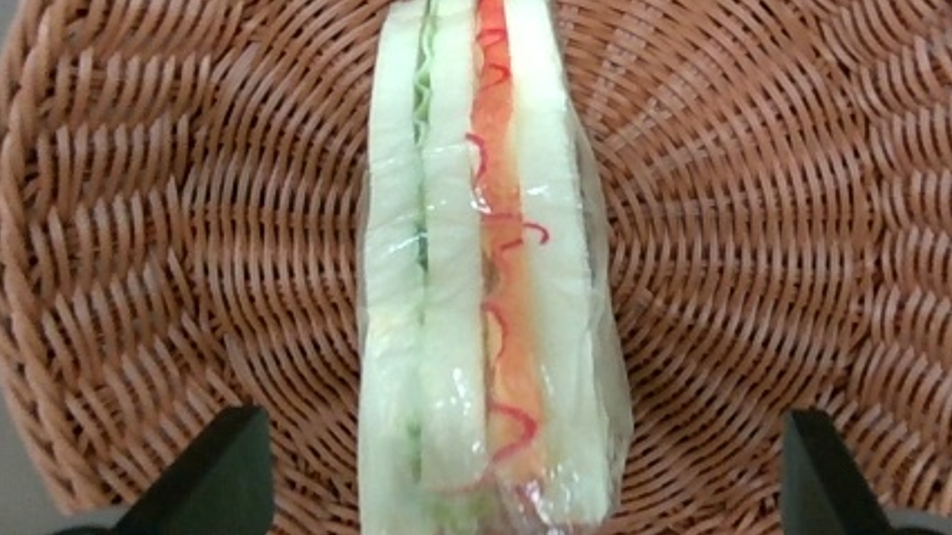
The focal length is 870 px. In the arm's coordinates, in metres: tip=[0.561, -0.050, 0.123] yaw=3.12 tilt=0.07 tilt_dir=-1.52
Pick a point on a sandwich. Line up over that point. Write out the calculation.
Sandwich: pixel (484, 294)
Where the gripper would land: (536, 404)
Offset right in the picture ≈ -0.010 m
Offset up in the picture ≈ 0.020 m
Picture right, in the arm's axes = (cos(yaw), sin(yaw)) = (cos(3.12), sin(3.12)) = (-1.000, 0.022)
Picture up, in the arm's axes = (-sin(yaw), cos(yaw)) = (-0.022, -1.000)
Move = offset right × picture right + offset up × picture up = -0.010 × (-1.000, 0.022) + 0.020 × (-0.022, -1.000) = (0.010, -0.020) m
Goal = tip + move = (0.561, -0.050) + (0.010, -0.020) = (0.571, -0.070) m
Length of the move = √(0.010² + (-0.020)²) = 0.022 m
Already lined up (within 0.02 m)? 0.022 ≥ 0.02, so no
